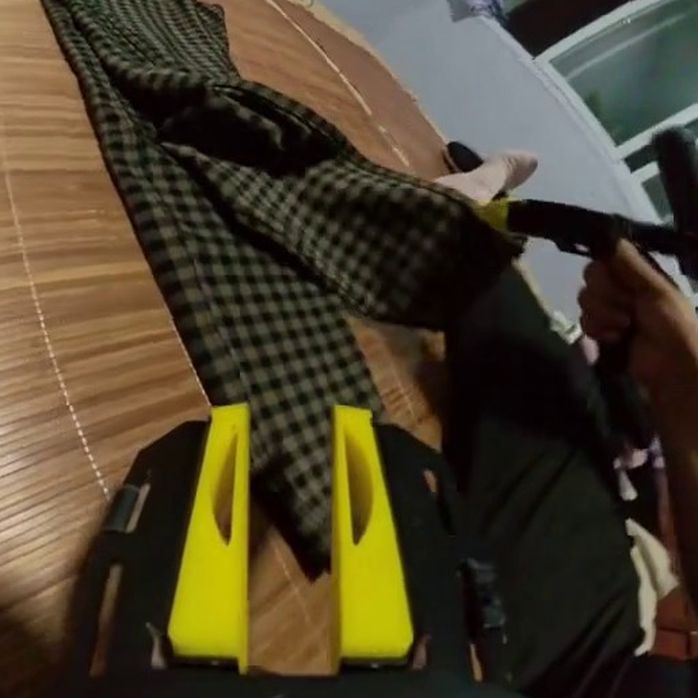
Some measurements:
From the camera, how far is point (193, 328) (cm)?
It's about 20.1 cm away.
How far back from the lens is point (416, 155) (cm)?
About 85.4 cm from the camera.
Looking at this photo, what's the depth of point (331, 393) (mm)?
Approximately 270 mm.
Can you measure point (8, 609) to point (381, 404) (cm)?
~28.4 cm
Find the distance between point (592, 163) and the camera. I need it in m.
Estimated at 1.740 m.
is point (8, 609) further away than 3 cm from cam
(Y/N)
Y
